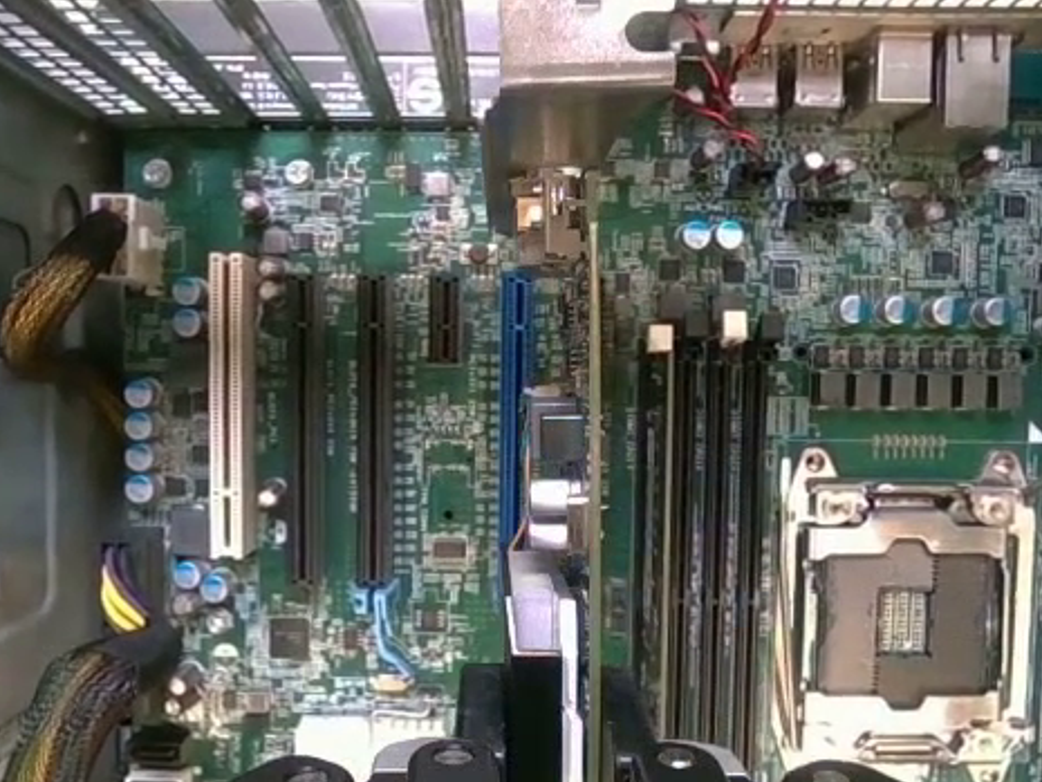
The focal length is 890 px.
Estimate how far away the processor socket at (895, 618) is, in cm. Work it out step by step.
True span ≈ 7.6 cm
Edge pixels: (778, 617), (1032, 621)
Span in the image = √((1032 − 778)² + (621 − 617)²) = 254 px
Depth = focal length × true span ÷ span in the image = 890 × 7.6 ÷ 254 = 26.6 cm
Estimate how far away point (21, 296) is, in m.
0.189
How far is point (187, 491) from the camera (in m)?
0.258
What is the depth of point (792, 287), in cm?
25.4
